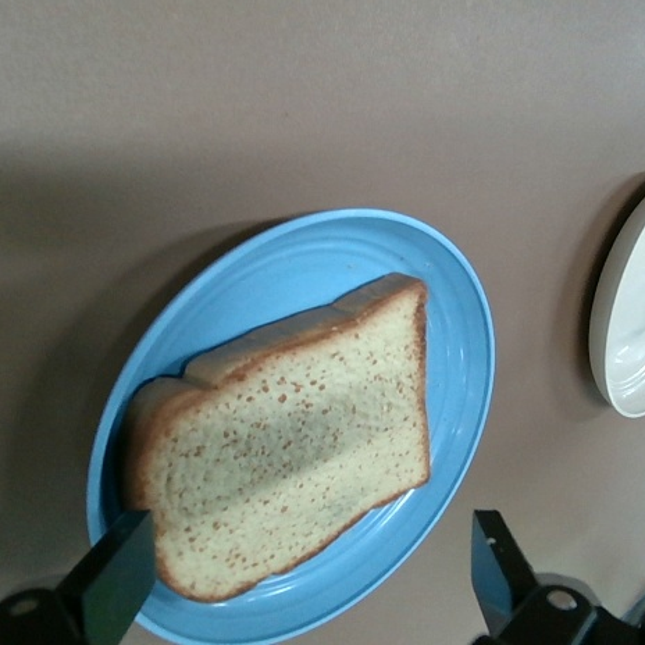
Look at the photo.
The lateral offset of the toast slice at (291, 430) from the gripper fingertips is 1.3 cm left.
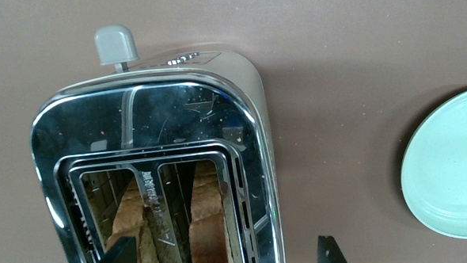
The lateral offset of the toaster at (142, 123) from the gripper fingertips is 5.1 cm left.
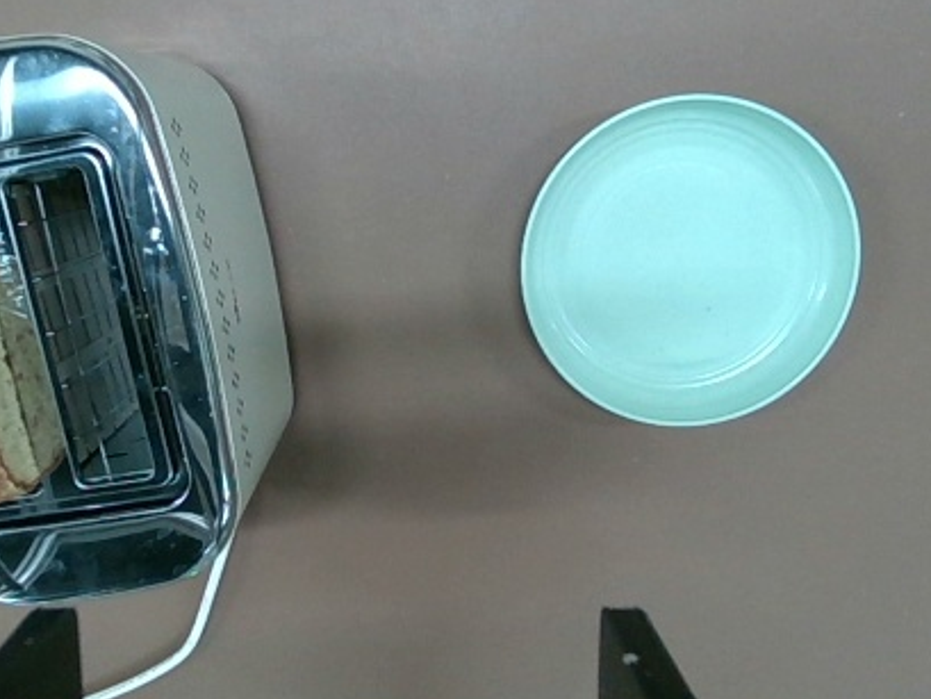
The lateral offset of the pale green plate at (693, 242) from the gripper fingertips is 18.8 cm right.
